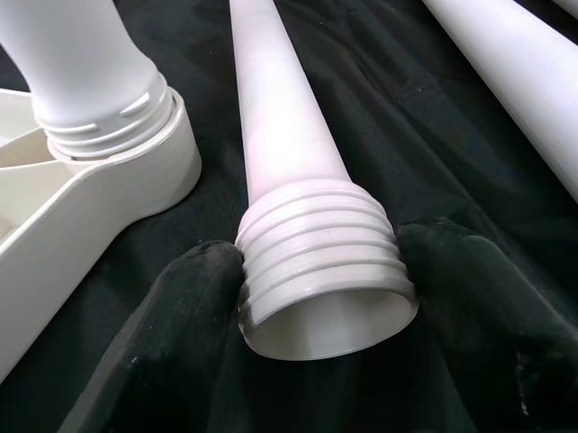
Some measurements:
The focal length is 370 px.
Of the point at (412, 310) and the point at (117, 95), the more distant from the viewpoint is the point at (117, 95).
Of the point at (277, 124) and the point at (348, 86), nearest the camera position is the point at (277, 124).
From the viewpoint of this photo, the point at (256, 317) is 8.1 cm away.
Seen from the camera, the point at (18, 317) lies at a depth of 11.3 cm.
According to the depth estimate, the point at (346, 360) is 10.8 cm from the camera.
